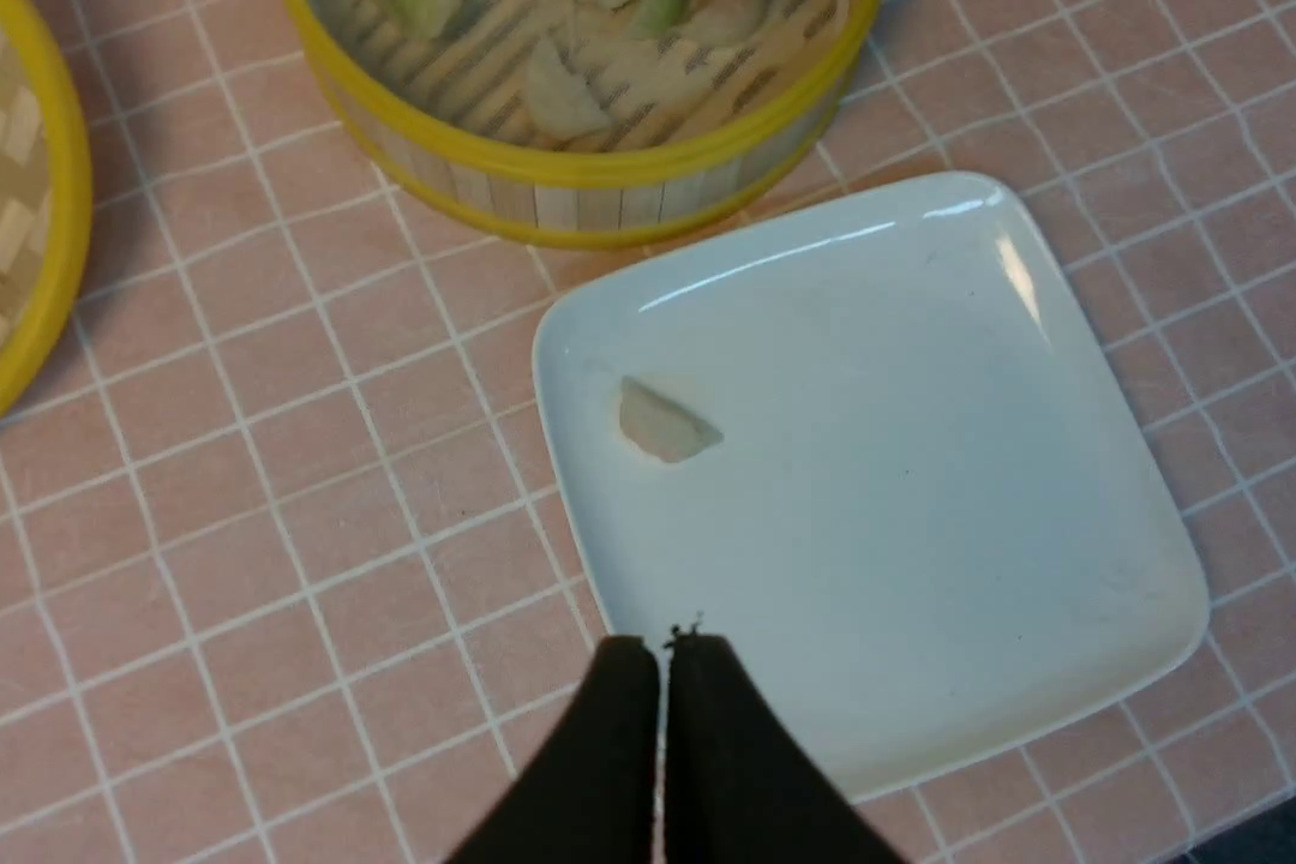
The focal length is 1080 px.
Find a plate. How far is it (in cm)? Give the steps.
Location: (918, 535)
Edge pixels: (756, 224), (969, 761)
Size in the image = √((969 − 756)² + (761 − 224)²) = 578 px
Physical size ≈ 23.7 cm
Depth = focal length × physical size ÷ size in the image = 1080 × 23.7 ÷ 578 = 44.3 cm
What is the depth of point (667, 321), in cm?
46.4
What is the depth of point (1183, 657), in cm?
42.9
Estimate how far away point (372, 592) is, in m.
0.44
